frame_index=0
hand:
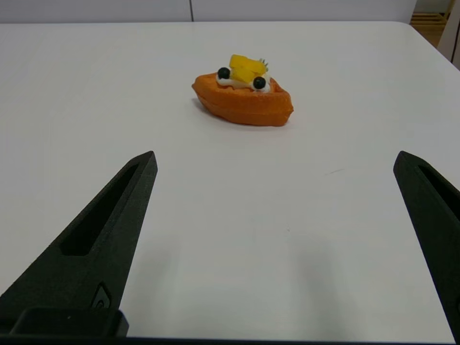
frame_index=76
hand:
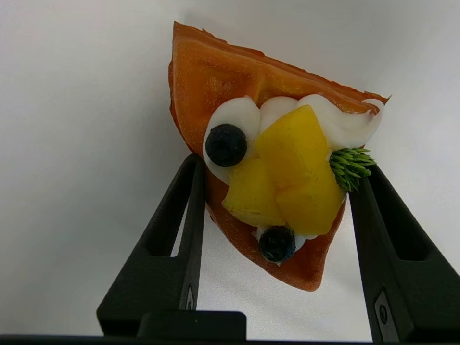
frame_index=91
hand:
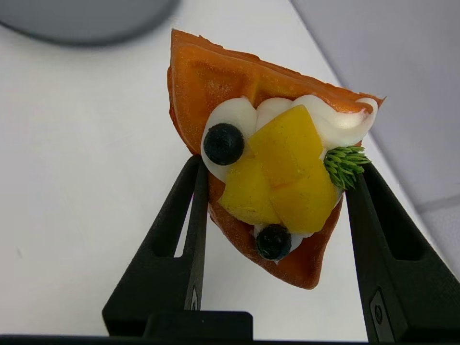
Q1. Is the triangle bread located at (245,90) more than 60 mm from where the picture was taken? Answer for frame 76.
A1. yep

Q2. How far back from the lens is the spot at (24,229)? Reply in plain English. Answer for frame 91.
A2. The camera sees the spot at (24,229) at a depth of 270 mm.

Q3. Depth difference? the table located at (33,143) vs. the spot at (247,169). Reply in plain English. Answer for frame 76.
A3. The additional distance from the camera to the table located at (33,143), beyond the spot at (247,169), is 52 mm.

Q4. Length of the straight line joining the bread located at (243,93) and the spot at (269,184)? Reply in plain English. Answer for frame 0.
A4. The vector from the bread located at (243,93) to the spot at (269,184) has a length of 98 mm.

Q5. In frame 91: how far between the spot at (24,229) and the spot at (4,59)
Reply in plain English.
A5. Measured point to point, the spot at (24,229) and the spot at (4,59) are 175 mm apart.

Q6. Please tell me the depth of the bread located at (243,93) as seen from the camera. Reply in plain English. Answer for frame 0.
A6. The distance from the camera to the bread located at (243,93) comes out to 294 mm.

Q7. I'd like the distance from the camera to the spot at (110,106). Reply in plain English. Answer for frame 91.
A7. The spot at (110,106) has a depth from the camera of 331 mm.

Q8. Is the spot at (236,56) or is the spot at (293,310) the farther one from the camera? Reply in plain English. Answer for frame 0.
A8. Of the pair the spot at (236,56) and the spot at (293,310), the one farther out is the spot at (236,56).

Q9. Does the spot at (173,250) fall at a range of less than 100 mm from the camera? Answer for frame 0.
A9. nope

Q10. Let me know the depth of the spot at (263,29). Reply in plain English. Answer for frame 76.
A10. Looking through the camera, the spot at (263,29) is about 160 mm away.

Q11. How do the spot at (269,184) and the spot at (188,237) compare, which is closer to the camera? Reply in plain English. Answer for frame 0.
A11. Of the spot at (269,184) and the spot at (188,237), the camera is closer to the spot at (188,237).

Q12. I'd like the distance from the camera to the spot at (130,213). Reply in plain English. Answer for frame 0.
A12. The depth of the spot at (130,213) is 101 mm.

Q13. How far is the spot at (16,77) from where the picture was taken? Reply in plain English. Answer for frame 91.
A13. The camera is separated from the spot at (16,77) by 315 mm.

